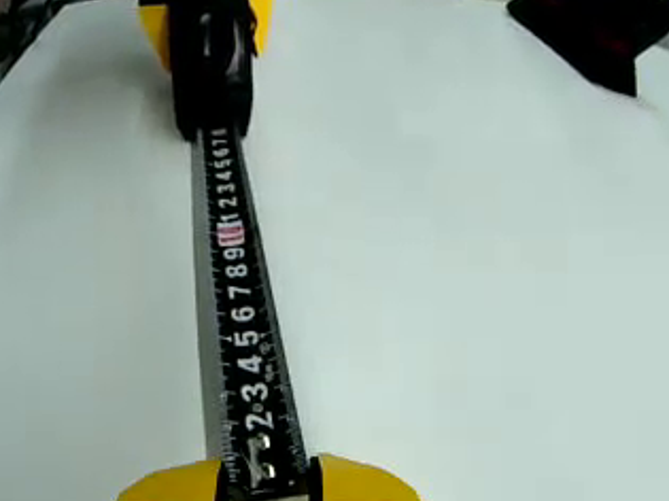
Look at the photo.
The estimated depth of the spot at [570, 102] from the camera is 34.9 centimeters.
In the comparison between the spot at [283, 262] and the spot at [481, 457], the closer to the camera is the spot at [481, 457].
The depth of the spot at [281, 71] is 31.9 centimeters.
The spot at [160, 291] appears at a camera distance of 17.4 centimeters.
